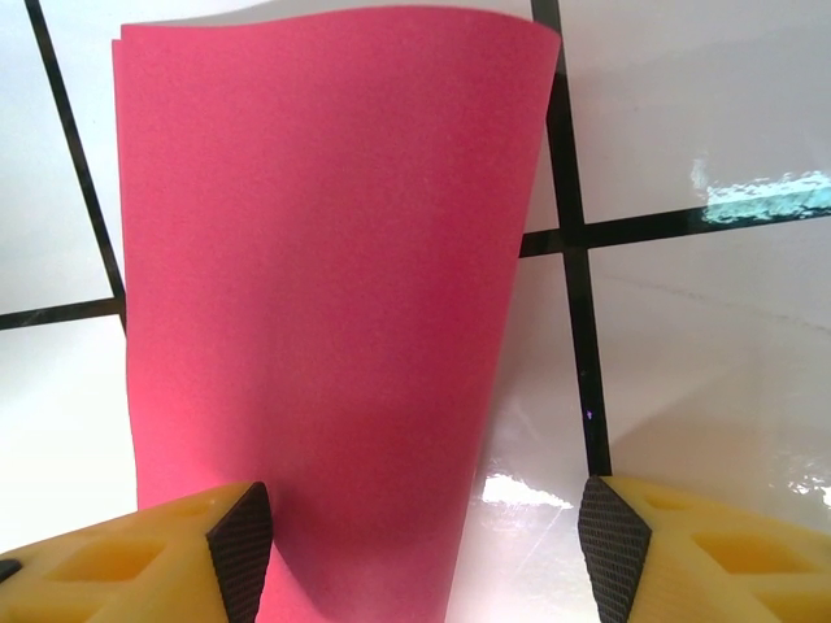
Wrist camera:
What left/right and up/down correction puts the pink paper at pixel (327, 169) dead ahead of the jaws?
(A) left by 1.7 cm, down by 5.5 cm
(B) left by 1.7 cm, up by 5.5 cm
(B) left by 1.7 cm, up by 5.5 cm
If the end effector travels 5 cm straight along where it's pointed, does it stop short of the pink paper?
(A) Yes
(B) No
(B) No
